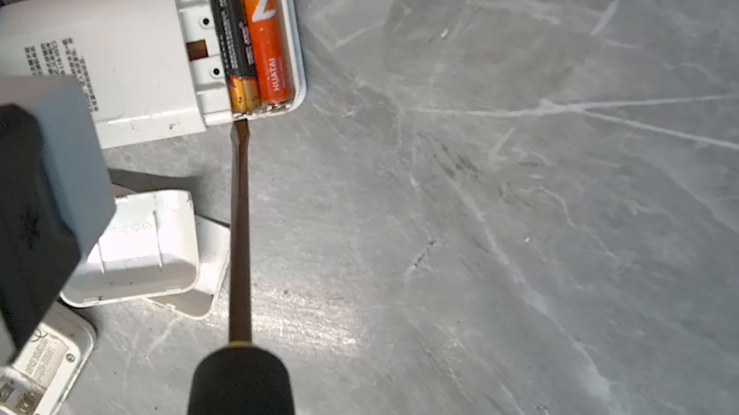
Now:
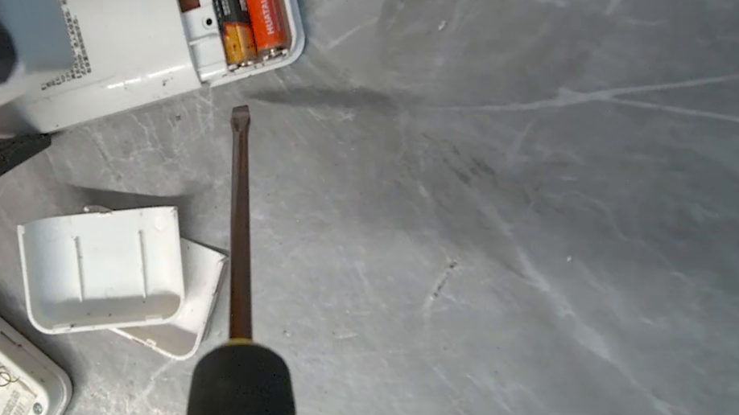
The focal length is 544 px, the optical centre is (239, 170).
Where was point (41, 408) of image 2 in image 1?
[73, 357]
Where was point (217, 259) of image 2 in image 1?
[227, 234]
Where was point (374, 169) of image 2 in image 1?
[372, 161]
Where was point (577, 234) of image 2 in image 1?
[537, 221]
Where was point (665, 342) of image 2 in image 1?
[590, 302]
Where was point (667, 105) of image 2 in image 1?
[628, 120]
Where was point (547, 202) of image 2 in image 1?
[516, 195]
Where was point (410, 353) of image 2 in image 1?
[391, 308]
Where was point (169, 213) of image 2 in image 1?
[181, 195]
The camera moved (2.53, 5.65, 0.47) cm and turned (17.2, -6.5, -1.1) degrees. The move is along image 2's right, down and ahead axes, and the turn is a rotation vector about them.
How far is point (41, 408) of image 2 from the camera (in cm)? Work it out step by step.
Match in image 1: (73, 357)
Lens distortion: small, but non-square pixels can throw off triangulation
Depth by eye ~ 20.5 cm
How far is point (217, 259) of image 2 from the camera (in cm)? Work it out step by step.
Match in image 1: (227, 234)
Lens distortion: small
Without the rotation = (227, 234) rotated by (-17.2, 6.5, 1.1) degrees = (288, 412)
Shift in y = 412 - 259 = 153 px
Pixels from centre = 412 - 170 = 242 px
Depth = (focal length * move down - pixels from centre * move ahead) / shift = (544 * 5.65 - 242 * 0.47) / 153 = (3073.6 - 113.74) / 153 = 2959.86 / 153 = 19.3 cm
